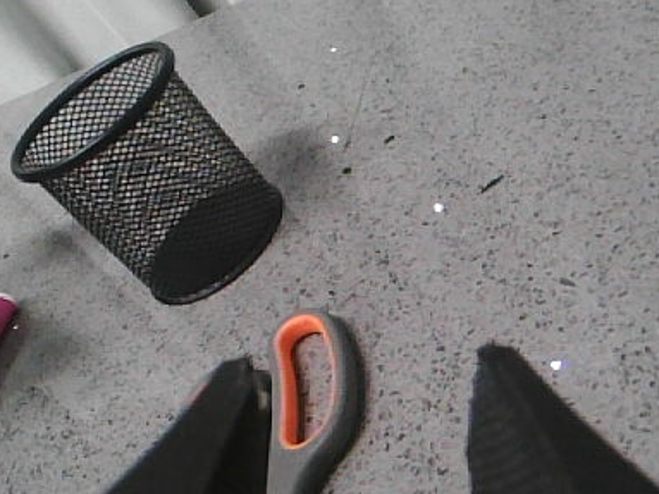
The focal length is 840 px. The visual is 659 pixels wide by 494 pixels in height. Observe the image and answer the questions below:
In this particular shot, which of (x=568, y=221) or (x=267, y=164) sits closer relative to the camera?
(x=568, y=221)

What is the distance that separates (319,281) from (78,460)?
5.06 inches

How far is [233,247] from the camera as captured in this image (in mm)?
413

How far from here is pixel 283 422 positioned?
1.034 ft

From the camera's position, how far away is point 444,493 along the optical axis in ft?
0.865

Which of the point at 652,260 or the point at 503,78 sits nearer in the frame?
the point at 652,260

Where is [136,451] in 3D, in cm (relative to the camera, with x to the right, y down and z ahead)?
(-7.9, 8.4, 36.1)

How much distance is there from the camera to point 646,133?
0.319 m

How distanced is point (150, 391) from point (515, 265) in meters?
0.174

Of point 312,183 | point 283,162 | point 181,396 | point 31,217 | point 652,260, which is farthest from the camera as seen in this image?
point 31,217

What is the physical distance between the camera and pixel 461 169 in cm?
36.8

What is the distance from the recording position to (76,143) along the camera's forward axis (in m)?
0.414

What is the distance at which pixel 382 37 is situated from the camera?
1.630 feet

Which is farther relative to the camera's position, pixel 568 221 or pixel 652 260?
pixel 568 221

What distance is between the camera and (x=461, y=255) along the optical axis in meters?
0.331

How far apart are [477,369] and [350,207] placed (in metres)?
0.294

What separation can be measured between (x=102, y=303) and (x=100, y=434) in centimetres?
9.7

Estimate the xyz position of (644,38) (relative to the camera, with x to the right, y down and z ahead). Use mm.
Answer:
(138, -91, 359)

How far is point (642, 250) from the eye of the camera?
28.3 centimetres

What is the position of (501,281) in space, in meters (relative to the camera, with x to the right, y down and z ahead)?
(0.063, 0.013, 0.309)

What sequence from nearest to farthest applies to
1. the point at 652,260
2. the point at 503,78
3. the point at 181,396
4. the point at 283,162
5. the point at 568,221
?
1. the point at 652,260
2. the point at 568,221
3. the point at 181,396
4. the point at 503,78
5. the point at 283,162

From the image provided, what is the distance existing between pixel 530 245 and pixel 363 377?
79 mm

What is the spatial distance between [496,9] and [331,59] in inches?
4.46
